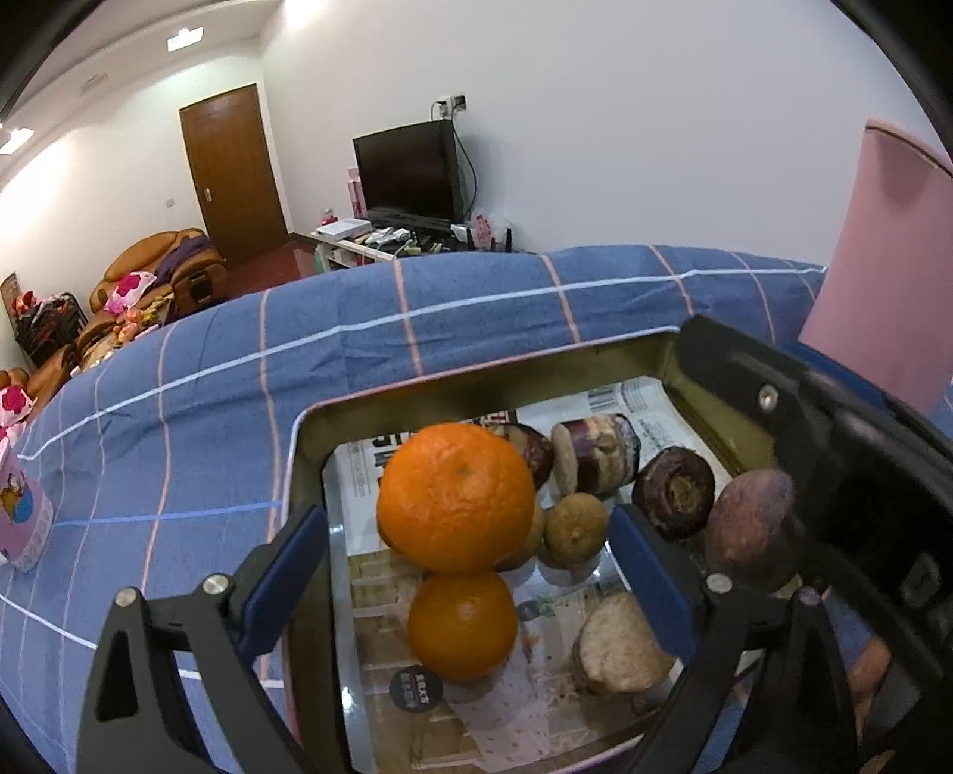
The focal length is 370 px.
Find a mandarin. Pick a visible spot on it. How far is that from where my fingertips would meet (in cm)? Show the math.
Where the fingertips would meet: at (465, 502), depth ~ 13.1 cm
Mandarin: at (458, 493), depth ~ 9.4 cm
Ahead = object depth - fingertip depth = 9.4 - 13.1 = -3.7 cm
Right of the fingertips ~ -0.2 cm
Down from the fingertips ~ -1.2 cm
Distance = sqrt(ahead**2 + right**2 + down**2) = sqrt((-3.7)**2 + (-0.2)**2 + (-1.2)**2) = 3.9 cm
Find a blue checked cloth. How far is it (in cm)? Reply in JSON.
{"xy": [156, 458], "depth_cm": 17.8}
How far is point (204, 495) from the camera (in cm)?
16.6
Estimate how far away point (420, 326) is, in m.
0.20
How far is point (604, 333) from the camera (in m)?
0.20
